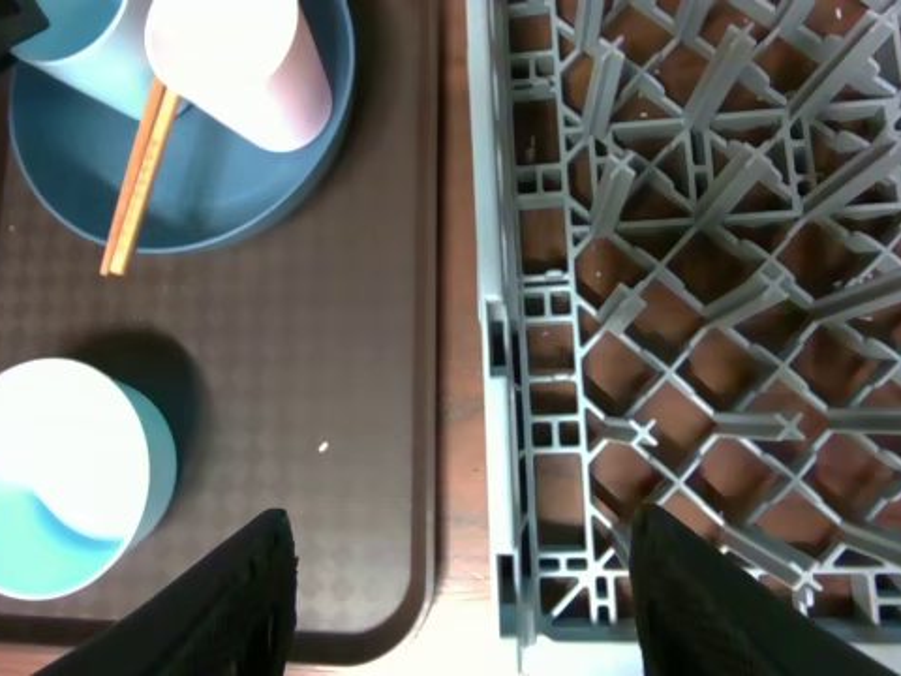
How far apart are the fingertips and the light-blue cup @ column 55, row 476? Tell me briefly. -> Approximately 13.7 in.
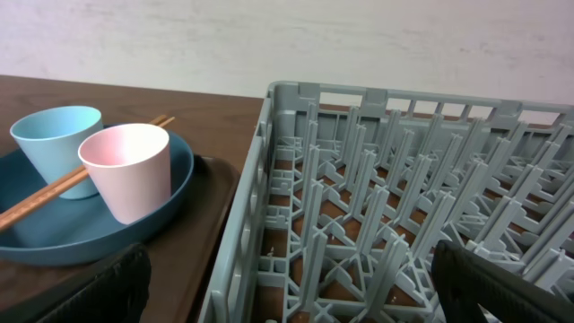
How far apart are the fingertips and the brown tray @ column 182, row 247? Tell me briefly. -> Approximately 8.5 in.
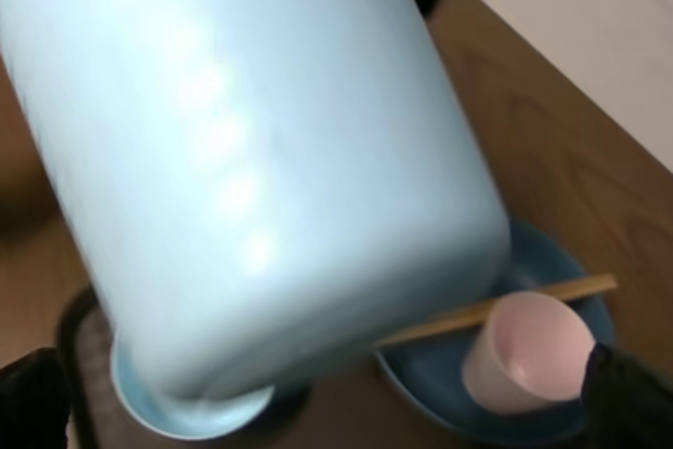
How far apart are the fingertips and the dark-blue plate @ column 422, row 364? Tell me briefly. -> Approximately 14.2 in.
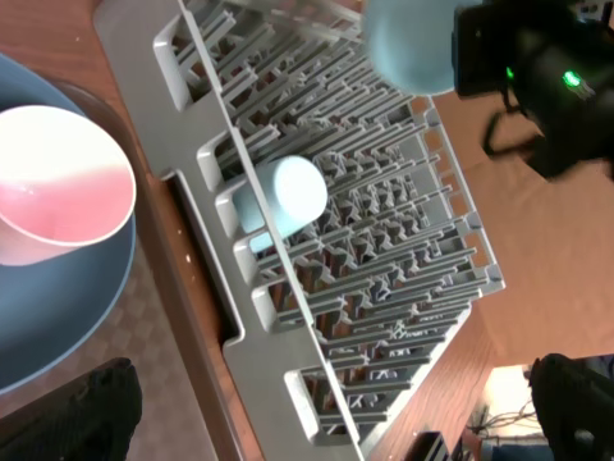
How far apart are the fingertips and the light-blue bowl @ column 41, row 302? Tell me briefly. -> Approximately 9.5 in.
